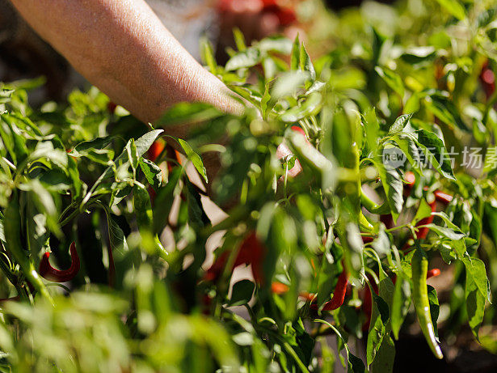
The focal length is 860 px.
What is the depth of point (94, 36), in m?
0.917
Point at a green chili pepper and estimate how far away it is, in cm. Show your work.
Position in the image: (423, 300)
Edge pixels: (415, 251), (435, 357)
Size in pixels = √((435 − 415)² + (357 − 251)²) = 108 px
True size ≈ 10.5 cm
Depth = focal length × true size / size in pixels = 860 × 10.5 / 108 = 83.6 cm
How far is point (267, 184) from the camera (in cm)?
74.3
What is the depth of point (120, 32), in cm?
90.6
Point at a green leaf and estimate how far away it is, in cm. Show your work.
Position in the image: (435, 152)
Edge pixels: (420, 129), (452, 180)
Size in pixels = √((452 − 420)² + (180 − 129)²) = 60 px
True size ≈ 5.8 cm
Depth = focal length × true size / size in pixels = 860 × 5.8 / 60 = 83.1 cm
